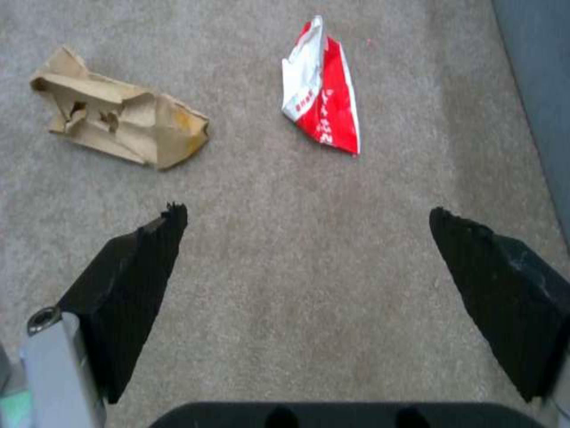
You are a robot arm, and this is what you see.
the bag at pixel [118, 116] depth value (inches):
12.3
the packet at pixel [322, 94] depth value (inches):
14.2
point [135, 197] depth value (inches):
13.0
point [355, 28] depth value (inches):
18.8
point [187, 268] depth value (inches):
11.9
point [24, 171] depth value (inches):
13.1
